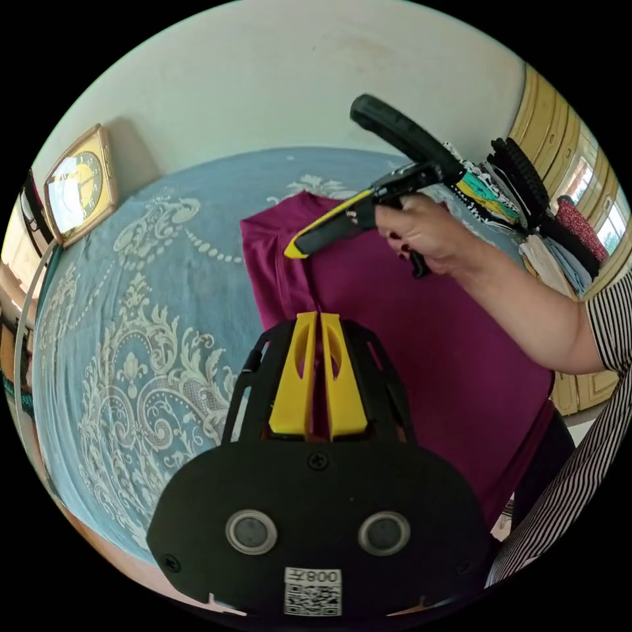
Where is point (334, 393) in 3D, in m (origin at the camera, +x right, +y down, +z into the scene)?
(0.007, 0.030, 0.073)

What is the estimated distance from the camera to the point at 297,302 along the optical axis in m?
0.209

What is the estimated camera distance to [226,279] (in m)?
0.227

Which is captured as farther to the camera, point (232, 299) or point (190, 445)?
point (232, 299)

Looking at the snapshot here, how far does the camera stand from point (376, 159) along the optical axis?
19.16 inches

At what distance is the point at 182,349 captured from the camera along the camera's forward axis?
18.2 centimetres

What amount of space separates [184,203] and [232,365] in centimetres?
39.3

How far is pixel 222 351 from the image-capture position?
0.615 ft

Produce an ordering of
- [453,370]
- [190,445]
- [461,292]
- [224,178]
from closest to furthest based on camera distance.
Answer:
[190,445]
[453,370]
[461,292]
[224,178]

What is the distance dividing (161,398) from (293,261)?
23.7cm

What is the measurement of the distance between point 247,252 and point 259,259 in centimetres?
2.5

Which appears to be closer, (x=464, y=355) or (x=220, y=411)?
(x=220, y=411)

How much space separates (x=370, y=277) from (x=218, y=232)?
255 millimetres

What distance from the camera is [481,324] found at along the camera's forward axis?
0.225 metres

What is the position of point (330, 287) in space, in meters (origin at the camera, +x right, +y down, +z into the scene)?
(0.016, -0.042, 0.227)

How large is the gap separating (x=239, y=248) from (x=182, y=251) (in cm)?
10.4

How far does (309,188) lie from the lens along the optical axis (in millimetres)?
337

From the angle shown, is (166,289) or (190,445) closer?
(190,445)

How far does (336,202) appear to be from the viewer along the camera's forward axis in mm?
315

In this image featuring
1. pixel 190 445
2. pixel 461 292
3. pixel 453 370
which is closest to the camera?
pixel 190 445

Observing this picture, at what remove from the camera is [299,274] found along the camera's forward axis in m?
0.226

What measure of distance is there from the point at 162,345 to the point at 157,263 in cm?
15.4

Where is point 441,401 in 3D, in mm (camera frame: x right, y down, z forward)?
(144, 94, 173)
